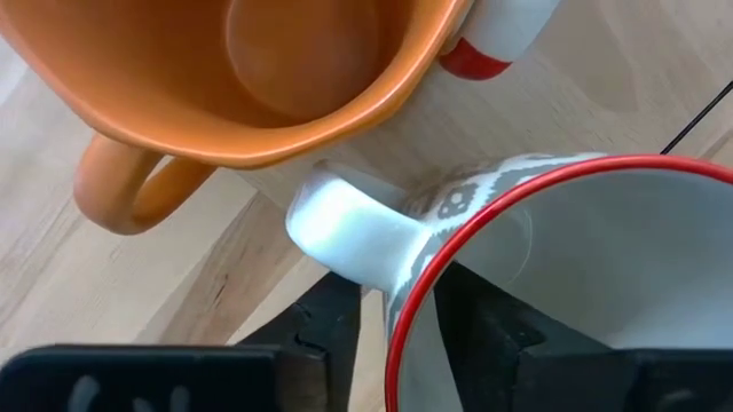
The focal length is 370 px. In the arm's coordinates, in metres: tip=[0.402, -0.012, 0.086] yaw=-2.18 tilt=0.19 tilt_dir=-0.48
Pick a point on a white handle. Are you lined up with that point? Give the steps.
White handle: at (349, 230)
Where the gripper would land: (403, 273)
Offset right in the picture: about -0.013 m
Offset up in the picture: about 0.020 m
Picture right, in the arm's axes = (cos(yaw), sin(yaw)) = (cos(-2.18), sin(-2.18)) = (-0.572, -0.820)
Picture up, in the arm's axes = (-sin(yaw), cos(yaw)) = (0.820, -0.572)
Move = offset right * picture right + offset up * picture up = -0.013 * (-0.572, -0.820) + 0.020 * (0.820, -0.572) = (0.024, -0.001) m
Target = tip + move = (0.402, -0.012) + (0.024, -0.001) = (0.426, -0.013) m
Length of the move = sqrt(0.024^2 + (-0.001)^2) = 0.024 m
Lined up (within 0.02 m)? 0.024 >= 0.02, so no
